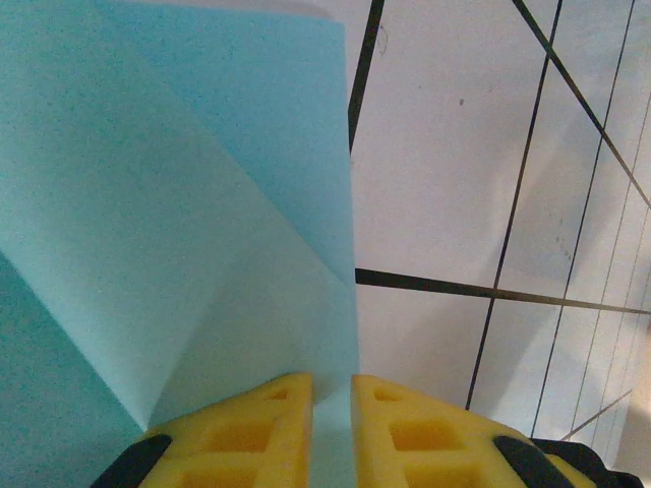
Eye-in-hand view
How far does the camera sit from the paper @ (x=182, y=224)? [mm] 68
Using depth, how far is the paper @ (x=182, y=224) from the spot at pixel (x=462, y=251)? [mm] 100
I'd like the distance from the camera to the table @ (x=458, y=184). [mm] 129
What depth does the camera see the spot at pixel (x=462, y=251) at? [mm] 138
Find the distance between the spot at pixel (x=118, y=20) and the camera. [mm] 57
Compute the norm of the vector from the spot at pixel (x=92, y=322) to the table @ (x=458, y=184). [mm] 108
What's the z-distance of the spot at pixel (x=647, y=262) from the camera? [mm] 424
